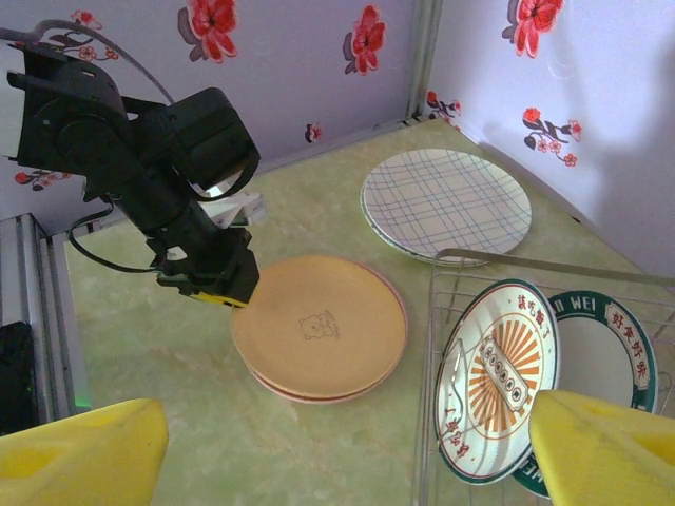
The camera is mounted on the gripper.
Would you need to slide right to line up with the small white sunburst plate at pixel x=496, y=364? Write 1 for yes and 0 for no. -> 1
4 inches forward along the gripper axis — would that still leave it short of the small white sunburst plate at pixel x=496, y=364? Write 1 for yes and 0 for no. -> 1
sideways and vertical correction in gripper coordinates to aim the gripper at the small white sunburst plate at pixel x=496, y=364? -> right by 5.6 inches / down by 7.0 inches
